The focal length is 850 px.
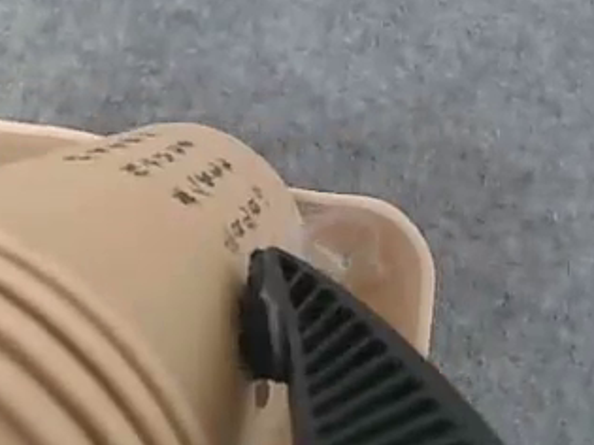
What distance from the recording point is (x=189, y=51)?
369mm

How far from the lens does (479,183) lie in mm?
380

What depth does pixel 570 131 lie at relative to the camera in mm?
398

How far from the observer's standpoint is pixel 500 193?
38.0 cm

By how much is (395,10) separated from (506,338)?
0.158 metres

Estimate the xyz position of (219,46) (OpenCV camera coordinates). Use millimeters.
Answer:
(-35, -79, 373)

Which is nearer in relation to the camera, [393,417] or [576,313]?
[393,417]

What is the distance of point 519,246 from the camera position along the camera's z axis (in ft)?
1.229

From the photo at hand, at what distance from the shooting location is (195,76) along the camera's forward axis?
36.6 cm

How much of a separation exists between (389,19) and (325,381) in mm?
316

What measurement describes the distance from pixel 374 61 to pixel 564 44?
0.100 m

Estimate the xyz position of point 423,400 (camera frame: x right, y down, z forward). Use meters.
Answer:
(0.014, 0.020, 0.099)

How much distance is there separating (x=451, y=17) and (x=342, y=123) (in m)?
0.083

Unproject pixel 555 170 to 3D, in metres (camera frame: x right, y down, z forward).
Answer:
(0.117, -0.024, 0.390)

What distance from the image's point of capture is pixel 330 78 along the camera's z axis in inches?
14.95

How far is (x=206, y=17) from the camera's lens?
14.79 inches

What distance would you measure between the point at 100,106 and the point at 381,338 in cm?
26.7

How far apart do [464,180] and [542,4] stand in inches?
4.29

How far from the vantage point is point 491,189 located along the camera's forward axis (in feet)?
1.247

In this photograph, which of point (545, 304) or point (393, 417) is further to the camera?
point (545, 304)

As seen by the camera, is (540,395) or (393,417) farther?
(540,395)
